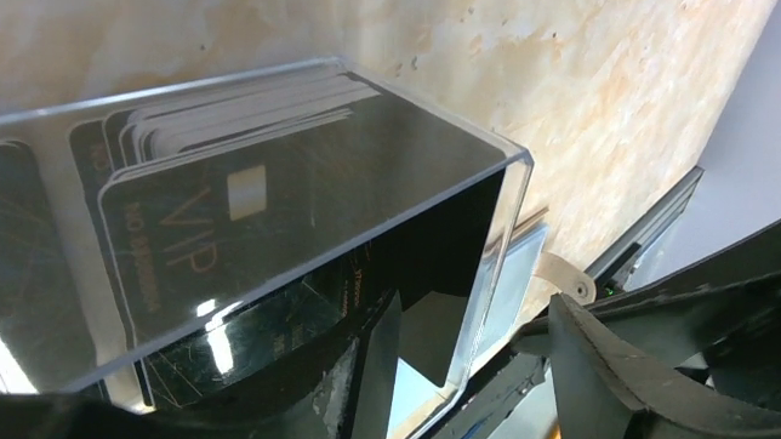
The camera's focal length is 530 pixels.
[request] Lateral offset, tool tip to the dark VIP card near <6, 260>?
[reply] Probably 2.7 in left.
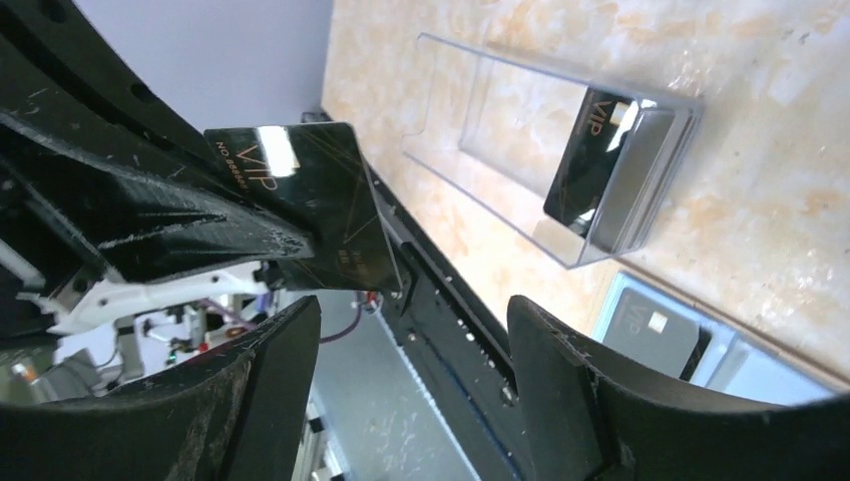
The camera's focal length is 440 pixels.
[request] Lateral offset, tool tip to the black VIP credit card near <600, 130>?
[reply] Probably 4.1 in right.
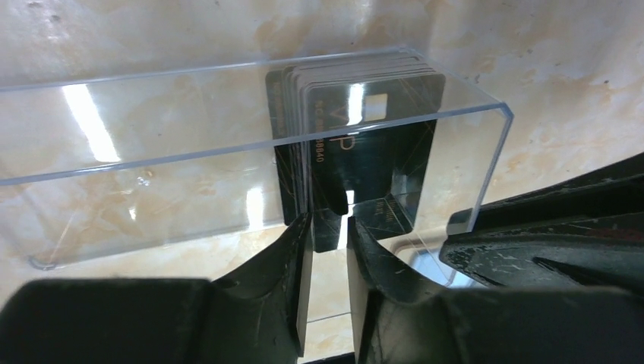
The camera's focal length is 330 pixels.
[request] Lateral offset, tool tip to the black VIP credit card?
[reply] Probably 0.7 in right.
